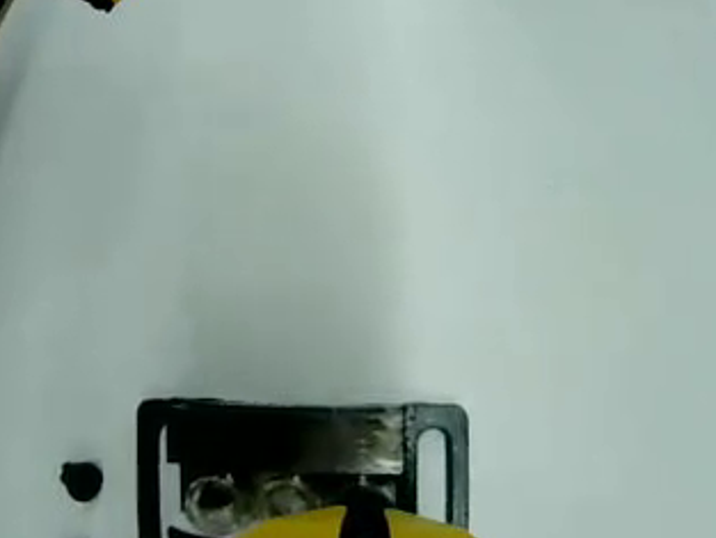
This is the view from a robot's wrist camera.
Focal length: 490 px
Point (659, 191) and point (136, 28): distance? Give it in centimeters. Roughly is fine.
roughly 31 cm
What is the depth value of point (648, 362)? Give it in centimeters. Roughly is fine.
roughly 20 cm
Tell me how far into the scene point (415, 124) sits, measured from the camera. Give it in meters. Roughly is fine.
roughly 0.23 m
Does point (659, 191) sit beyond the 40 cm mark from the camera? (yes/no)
no
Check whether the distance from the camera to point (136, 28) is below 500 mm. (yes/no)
yes
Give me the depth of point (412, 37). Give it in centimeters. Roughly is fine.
roughly 24 cm
